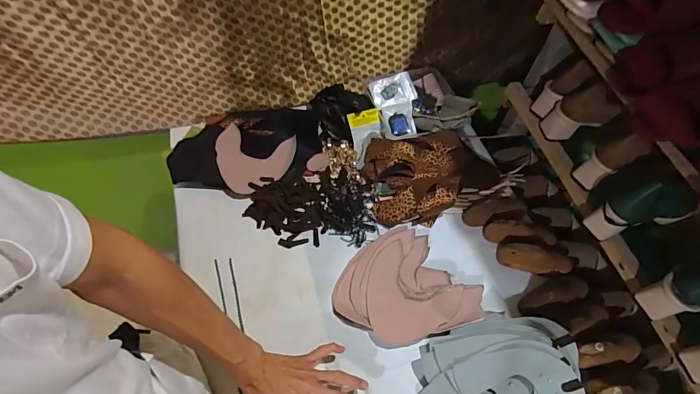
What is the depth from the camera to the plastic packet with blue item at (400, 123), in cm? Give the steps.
Edge pixels: (395, 104), (401, 138)
Real size across the view ≈ 7.8 cm
Apparent size = √((401 − 395)² + (138 − 104)²) = 35 px
Focal length ≈ 370 px
Distance = focal length × real size / apparent size = 370 × 7.8 / 35 = 82.5 cm
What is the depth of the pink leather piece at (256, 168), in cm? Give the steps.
Edge pixels: (215, 149), (296, 149)
Real size across the view ≈ 17.0 cm
Apparent size = 296 − 215 = 81 px
Distance = focal length × real size / apparent size = 370 × 17.0 / 81 = 77.7 cm
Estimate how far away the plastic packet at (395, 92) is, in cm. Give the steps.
Edge pixels: (372, 99), (414, 86)
Real size across the view ≈ 10.3 cm
Apparent size = √((414 − 372)² + (99 − 86)²) = 44 px
Distance = focal length × real size / apparent size = 370 × 10.3 / 44 = 86.6 cm
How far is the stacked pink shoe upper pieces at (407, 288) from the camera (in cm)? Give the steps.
Edge pixels: (380, 235), (474, 321)
Real size across the view ≈ 22.5 cm
Apparent size = √((474 − 380)² + (321 − 235)²) = 127 px
Distance = focal length × real size / apparent size = 370 × 22.5 / 127 = 65.6 cm
